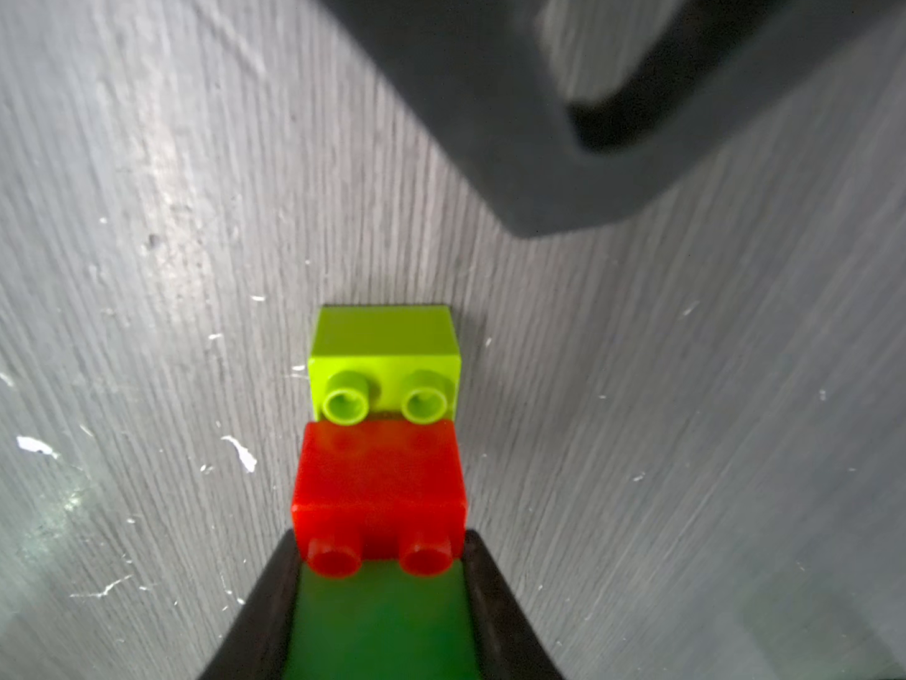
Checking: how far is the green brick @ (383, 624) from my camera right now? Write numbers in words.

Seventy millimetres

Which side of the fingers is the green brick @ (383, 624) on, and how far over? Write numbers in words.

Two millimetres to the left

